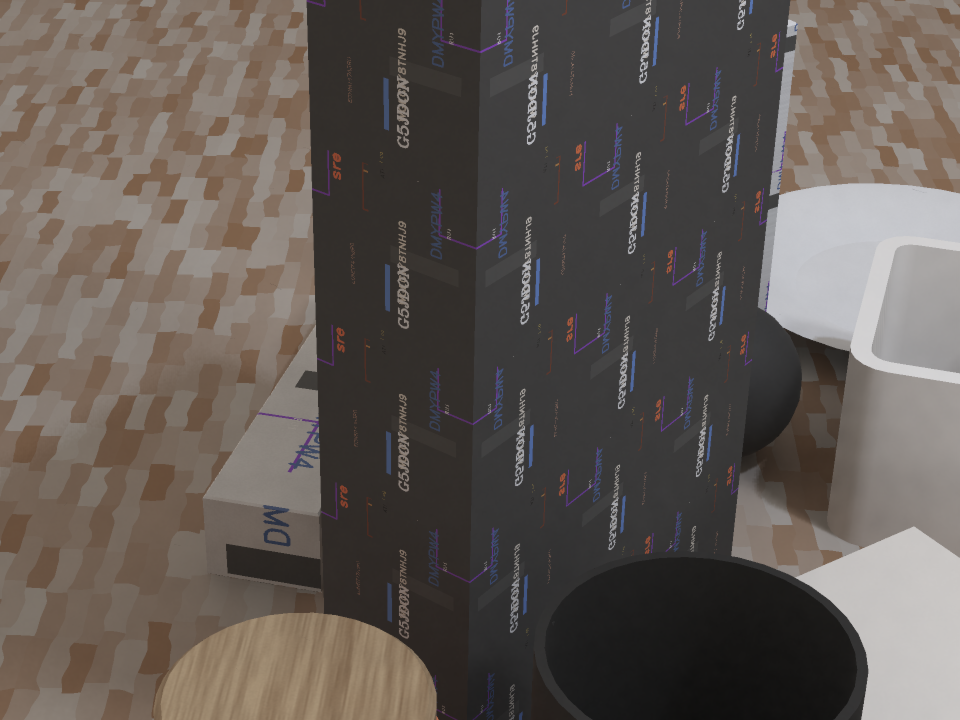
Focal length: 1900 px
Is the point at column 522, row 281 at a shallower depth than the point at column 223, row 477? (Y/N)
Y
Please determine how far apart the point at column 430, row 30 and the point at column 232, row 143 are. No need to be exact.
59 centimetres
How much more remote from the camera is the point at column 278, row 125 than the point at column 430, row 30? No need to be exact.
59 centimetres
